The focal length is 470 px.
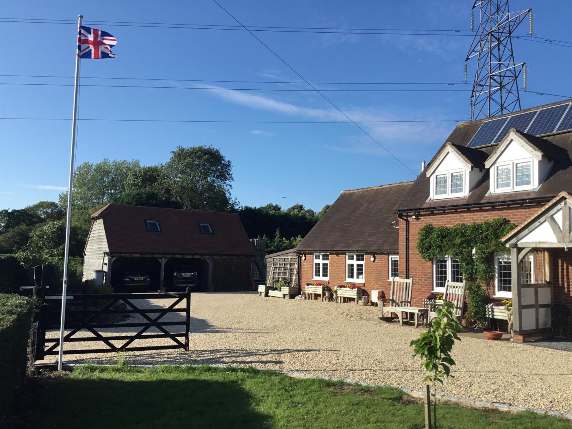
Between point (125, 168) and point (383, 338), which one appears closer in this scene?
point (383, 338)

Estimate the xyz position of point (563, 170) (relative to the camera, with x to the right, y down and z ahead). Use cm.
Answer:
(860, -136, 1456)

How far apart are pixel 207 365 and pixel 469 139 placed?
15.2 metres

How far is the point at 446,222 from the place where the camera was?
55.1 ft

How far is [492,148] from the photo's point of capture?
693 inches

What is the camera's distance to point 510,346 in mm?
12179

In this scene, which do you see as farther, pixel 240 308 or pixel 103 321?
pixel 240 308

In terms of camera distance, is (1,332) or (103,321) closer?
(1,332)

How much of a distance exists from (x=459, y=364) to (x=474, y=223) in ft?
23.9

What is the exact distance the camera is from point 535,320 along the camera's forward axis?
13.2 m

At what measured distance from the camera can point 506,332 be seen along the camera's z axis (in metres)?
14.7

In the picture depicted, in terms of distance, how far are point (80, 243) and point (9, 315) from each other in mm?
41042

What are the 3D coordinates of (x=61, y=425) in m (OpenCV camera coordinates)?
(-2.73, 2.56, 5.70)

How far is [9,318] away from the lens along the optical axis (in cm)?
576

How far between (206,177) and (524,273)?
45.0 metres

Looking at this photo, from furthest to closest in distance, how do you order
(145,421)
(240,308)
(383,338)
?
(240,308) > (383,338) > (145,421)

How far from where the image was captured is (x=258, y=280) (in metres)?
35.5

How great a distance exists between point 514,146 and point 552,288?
15.5 feet

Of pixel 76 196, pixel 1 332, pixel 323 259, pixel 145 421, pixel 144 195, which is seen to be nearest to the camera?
pixel 1 332

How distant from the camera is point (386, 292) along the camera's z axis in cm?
2212

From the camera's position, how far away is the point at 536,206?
46.9ft

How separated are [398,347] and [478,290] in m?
5.18

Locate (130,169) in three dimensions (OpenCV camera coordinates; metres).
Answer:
(-21.84, -6.27, 65.87)
